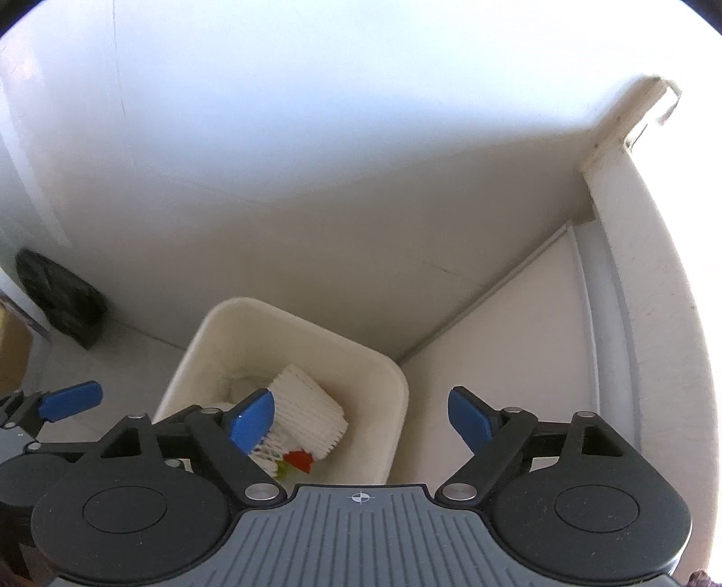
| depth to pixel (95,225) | 0.342 meters |
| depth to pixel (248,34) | 0.153 meters |
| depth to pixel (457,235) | 0.279 meters |
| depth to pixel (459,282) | 0.328 meters |
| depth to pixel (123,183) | 0.277 meters |
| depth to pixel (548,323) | 0.239 meters |
